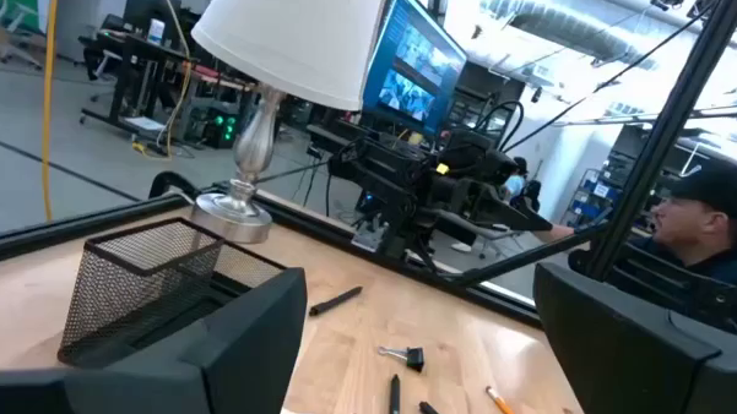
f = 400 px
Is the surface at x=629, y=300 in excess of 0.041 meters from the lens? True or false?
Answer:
True.
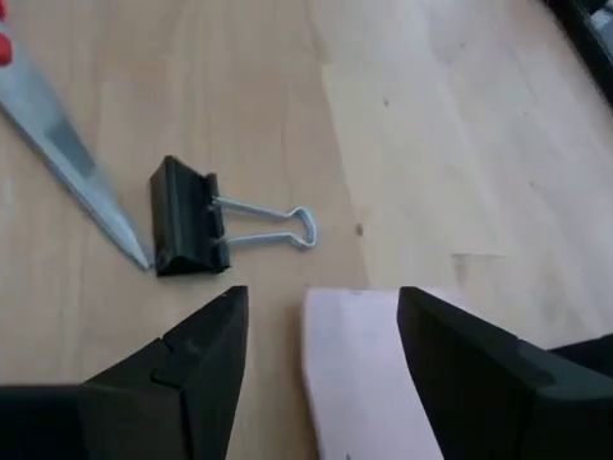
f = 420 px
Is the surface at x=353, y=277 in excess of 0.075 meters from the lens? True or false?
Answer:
True.
